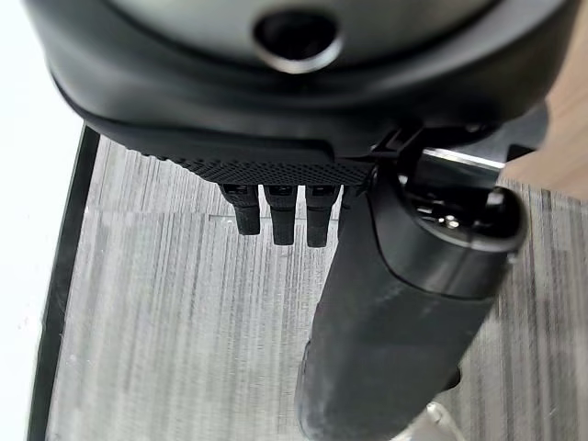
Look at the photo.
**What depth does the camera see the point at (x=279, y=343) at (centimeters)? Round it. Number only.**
47

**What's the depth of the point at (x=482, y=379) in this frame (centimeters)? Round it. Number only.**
42

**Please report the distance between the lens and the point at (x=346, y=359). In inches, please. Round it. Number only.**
3

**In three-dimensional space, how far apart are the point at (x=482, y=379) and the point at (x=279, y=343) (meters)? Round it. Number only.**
0.32

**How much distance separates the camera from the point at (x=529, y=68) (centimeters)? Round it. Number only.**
5

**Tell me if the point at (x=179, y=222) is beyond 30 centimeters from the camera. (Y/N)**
Y

